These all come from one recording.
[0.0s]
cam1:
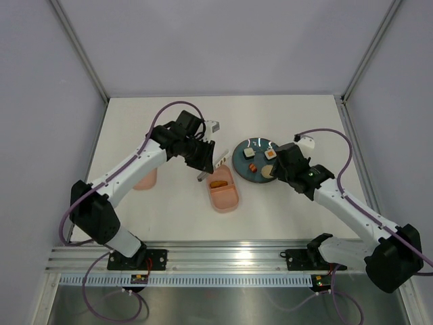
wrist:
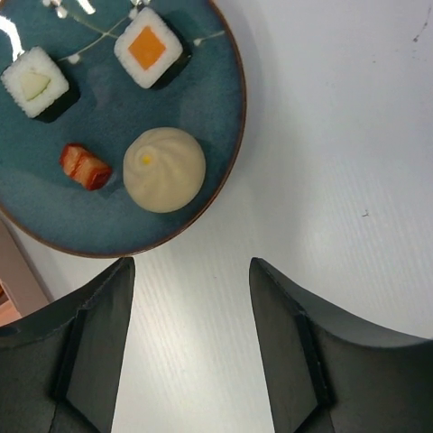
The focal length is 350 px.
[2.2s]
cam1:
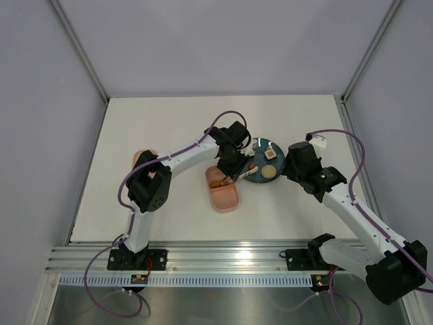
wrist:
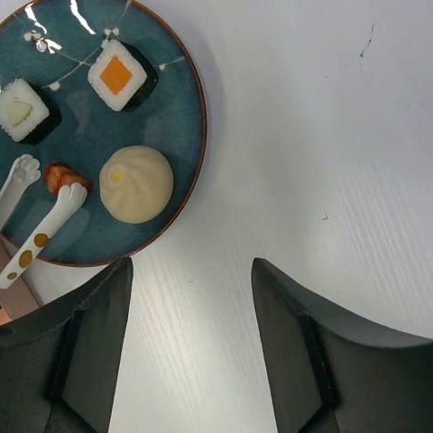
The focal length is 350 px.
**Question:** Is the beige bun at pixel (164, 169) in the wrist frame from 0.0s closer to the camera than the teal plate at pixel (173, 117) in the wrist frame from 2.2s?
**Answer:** yes

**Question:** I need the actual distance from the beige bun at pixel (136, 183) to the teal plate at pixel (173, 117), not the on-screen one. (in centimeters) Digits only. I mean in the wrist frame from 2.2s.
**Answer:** 6

